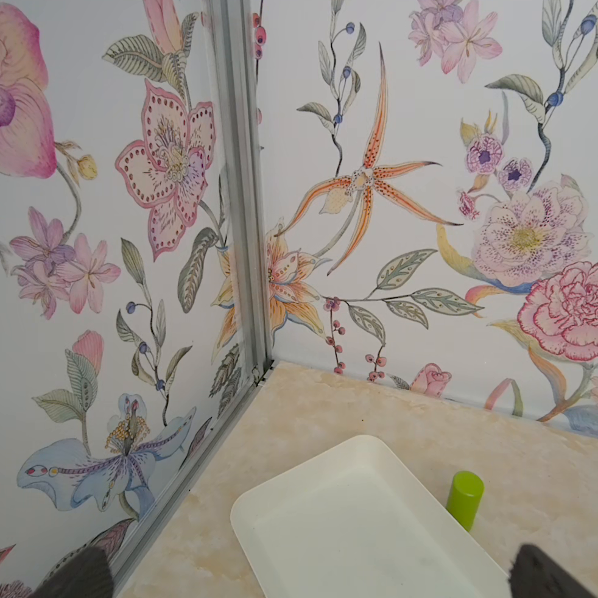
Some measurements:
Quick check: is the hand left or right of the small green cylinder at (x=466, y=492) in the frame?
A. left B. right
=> A.
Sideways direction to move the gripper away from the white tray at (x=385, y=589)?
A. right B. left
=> B.
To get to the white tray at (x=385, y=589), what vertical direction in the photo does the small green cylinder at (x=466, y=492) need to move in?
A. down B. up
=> A.
